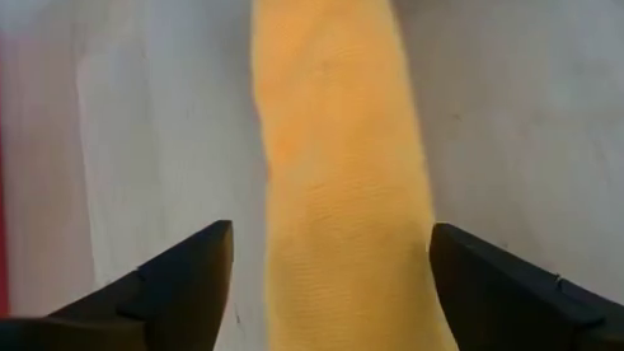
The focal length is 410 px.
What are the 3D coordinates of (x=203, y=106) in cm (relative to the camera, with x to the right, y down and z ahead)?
(-5.2, -3.3, 19.6)

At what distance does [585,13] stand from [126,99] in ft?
0.68

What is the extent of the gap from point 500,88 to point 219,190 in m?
0.12

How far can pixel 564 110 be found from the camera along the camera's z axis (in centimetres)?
14.5

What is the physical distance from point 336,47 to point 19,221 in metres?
0.21

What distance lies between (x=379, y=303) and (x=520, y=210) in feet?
0.22

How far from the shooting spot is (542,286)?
70mm

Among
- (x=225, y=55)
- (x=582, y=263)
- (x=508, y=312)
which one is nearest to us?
(x=508, y=312)

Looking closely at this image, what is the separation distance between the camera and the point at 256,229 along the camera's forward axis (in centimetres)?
17.7

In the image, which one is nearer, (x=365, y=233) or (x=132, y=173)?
(x=365, y=233)

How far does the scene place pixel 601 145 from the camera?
140 mm

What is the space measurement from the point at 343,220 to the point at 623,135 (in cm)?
9.9

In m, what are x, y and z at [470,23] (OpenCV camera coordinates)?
(0.061, -0.059, 0.160)

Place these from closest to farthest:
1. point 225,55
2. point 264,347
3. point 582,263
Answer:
point 582,263, point 264,347, point 225,55

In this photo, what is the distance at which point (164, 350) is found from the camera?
0.06 meters

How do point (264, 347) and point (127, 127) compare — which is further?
point (127, 127)

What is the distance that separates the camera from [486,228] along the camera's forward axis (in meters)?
0.15

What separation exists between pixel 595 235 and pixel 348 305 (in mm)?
87

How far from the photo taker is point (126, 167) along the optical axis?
0.677 feet

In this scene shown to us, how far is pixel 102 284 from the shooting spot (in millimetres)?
200

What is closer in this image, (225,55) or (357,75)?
(357,75)

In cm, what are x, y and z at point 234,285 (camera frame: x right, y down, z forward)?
(-3.4, 4.7, 17.7)

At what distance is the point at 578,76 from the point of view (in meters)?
0.14
